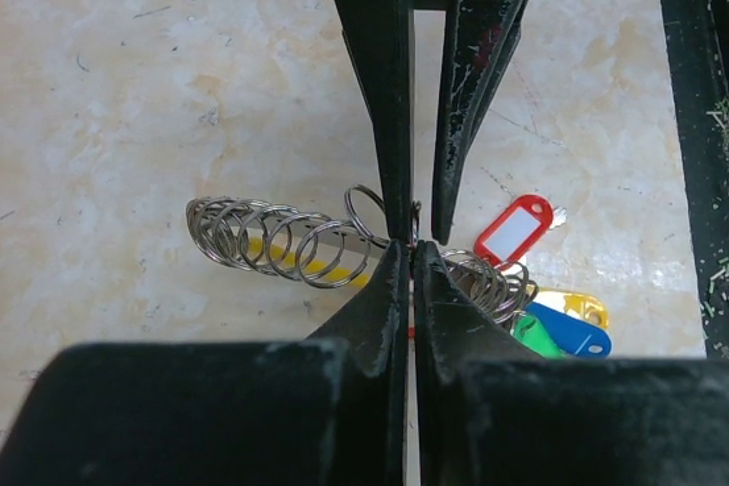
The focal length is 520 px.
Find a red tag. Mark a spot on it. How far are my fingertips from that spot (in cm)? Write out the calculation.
Where the fingertips would meet: at (414, 255), depth: about 14.9 cm
Red tag: at (520, 227), depth: about 26.2 cm
Ahead = object depth - fingertip depth = 26.2 - 14.9 = 11.3 cm
Right of the fingertips: about 5.4 cm
Down from the fingertips: about 0.0 cm
Distance = sqrt(ahead^2 + right^2 + down^2) = sqrt(11.3^2 + 5.4^2 + 0.0^2) = 12.5 cm
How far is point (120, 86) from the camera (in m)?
0.311
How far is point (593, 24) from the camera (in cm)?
32.2
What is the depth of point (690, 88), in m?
0.317
